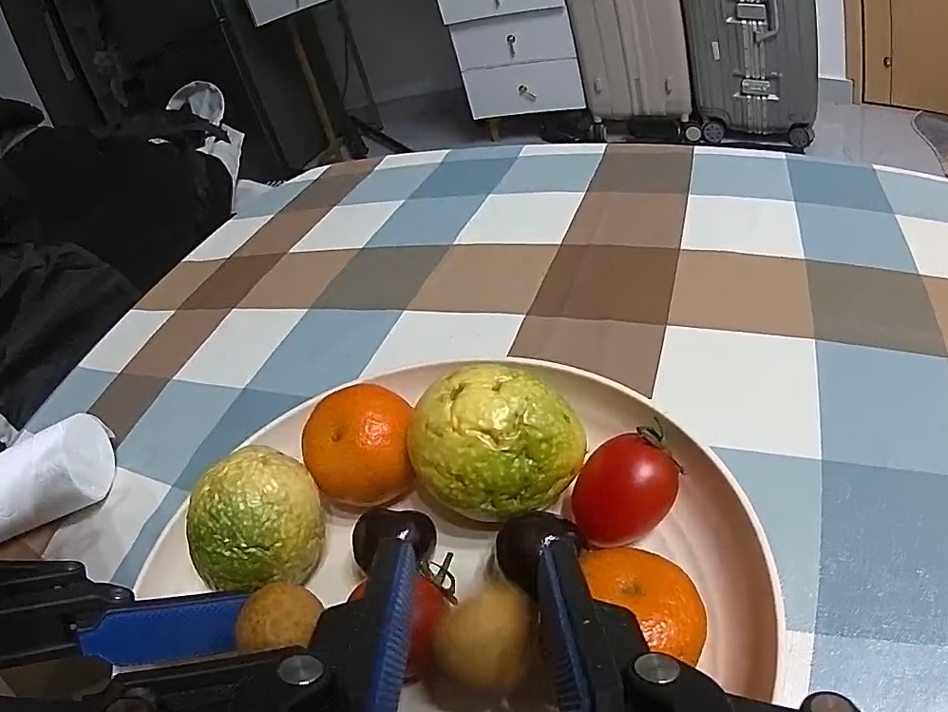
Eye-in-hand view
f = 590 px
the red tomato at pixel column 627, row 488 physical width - 1.5 inches.
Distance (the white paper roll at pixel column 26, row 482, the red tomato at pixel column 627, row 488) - 11.8 inches.
